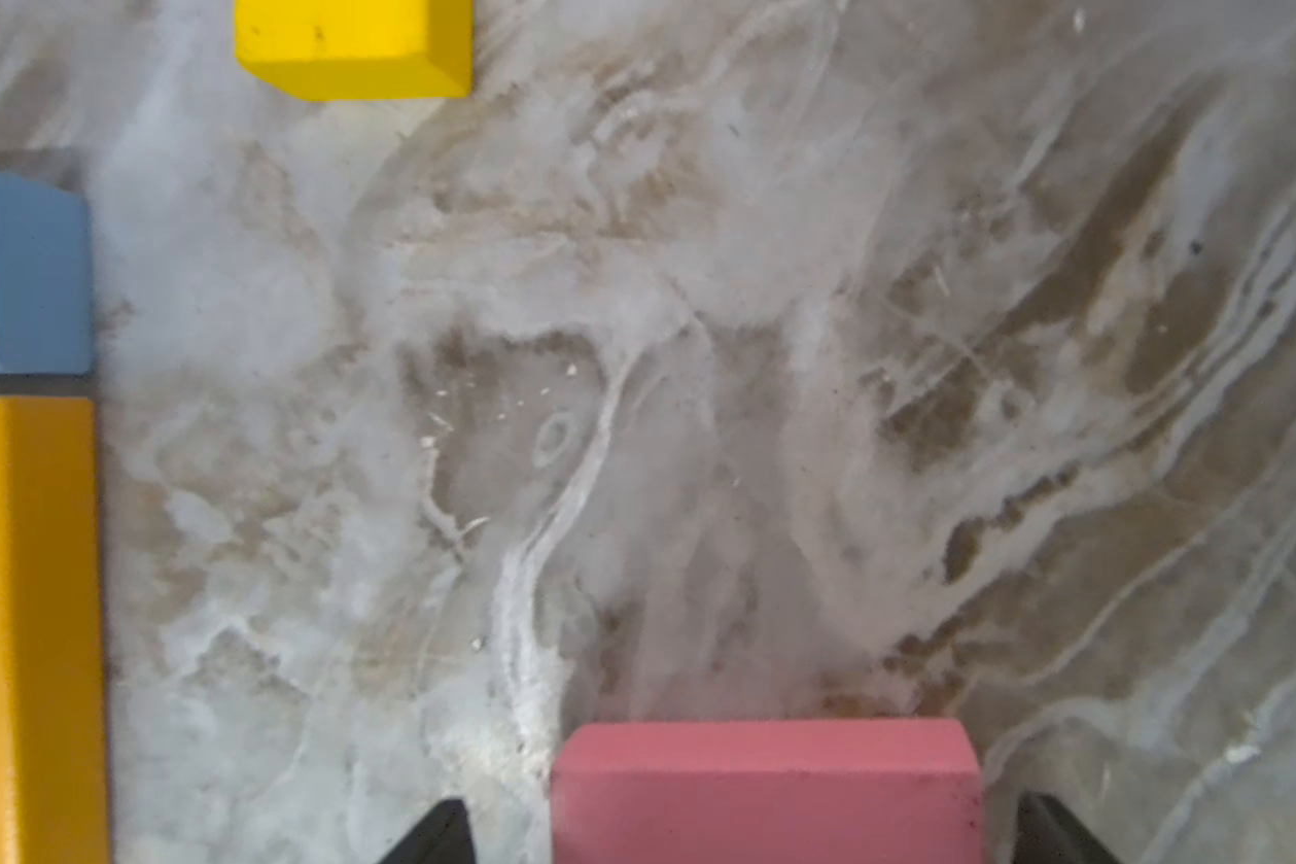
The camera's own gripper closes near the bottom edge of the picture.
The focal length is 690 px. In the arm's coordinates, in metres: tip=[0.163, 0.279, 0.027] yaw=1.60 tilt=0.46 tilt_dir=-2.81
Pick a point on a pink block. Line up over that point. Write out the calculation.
Pink block: pixel (768, 855)
Going straight down, the gripper lands at: (753, 836)
Error right in the image: about 0.002 m
Error up in the image: about -0.002 m
Image right, in the arm's axes = (cos(yaw), sin(yaw)) = (cos(1.60), sin(1.60)) = (-0.029, 1.000)
Image up, in the arm's axes = (-sin(yaw), cos(yaw)) = (-1.000, -0.029)
Move = error right * image right + error up * image up = 0.002 * (-0.029, 1.000) + (-0.002) * (-1.000, -0.029) = (0.002, 0.002) m
Goal = tip + move = (0.163, 0.279) + (0.002, 0.002) = (0.165, 0.281) m
Distance to move = sqrt(0.002^2 + 0.002^2) = 0.003 m
Lined up already (within 0.02 m)? 0.003 < 0.02, so yes
